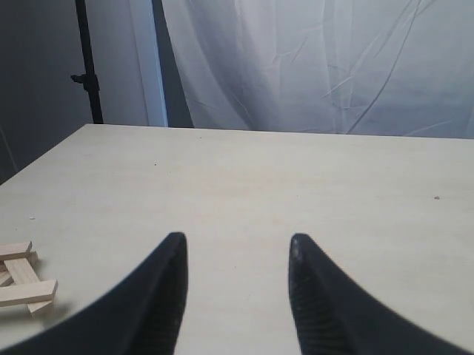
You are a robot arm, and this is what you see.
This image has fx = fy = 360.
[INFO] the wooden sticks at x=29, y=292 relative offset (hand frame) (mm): 177 left / 143 down / 153 forward
